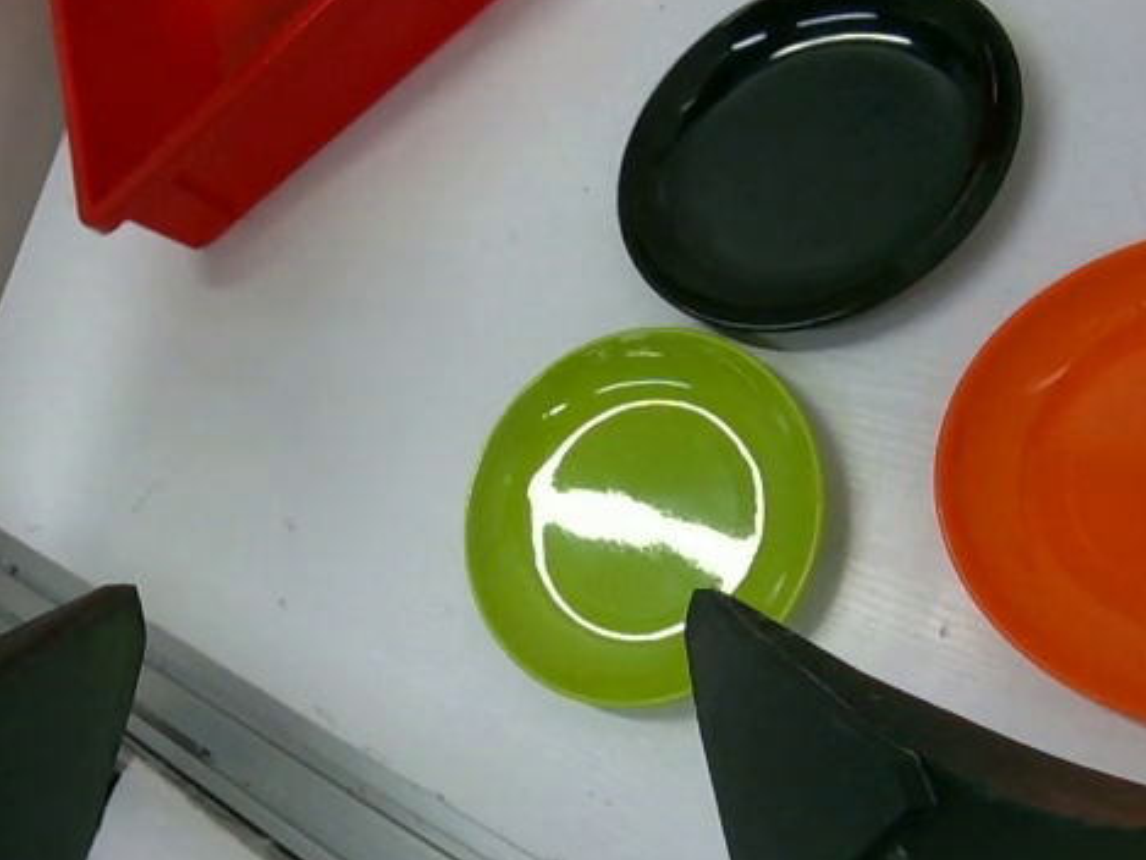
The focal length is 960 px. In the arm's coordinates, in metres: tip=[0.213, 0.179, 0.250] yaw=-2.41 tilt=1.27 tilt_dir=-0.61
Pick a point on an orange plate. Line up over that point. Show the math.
Orange plate: pixel (1073, 433)
Spot straight below the gripper: (836, 718)
Gap right in the picture ≈ 0.085 m
Gap up in the picture ≈ 0.084 m
Picture right, in the arm's axes = (cos(yaw), sin(yaw)) = (cos(-2.41), sin(-2.41)) = (-0.744, -0.668)
Picture up, in the arm's axes = (-sin(yaw), cos(yaw)) = (0.668, -0.744)
Move = gap right × picture right + gap up × picture up = 0.085 × (-0.744, -0.668) + 0.084 × (0.668, -0.744) = (-0.007, -0.119) m
Goal = tip + move = (0.213, 0.179) + (-0.007, -0.119) = (0.206, 0.060) m
Distance to move = √((-0.007)² + (-0.119)²) = 0.119 m
Lined up to begin with (within 0.02 m)? 0.119 ≥ 0.02, so no
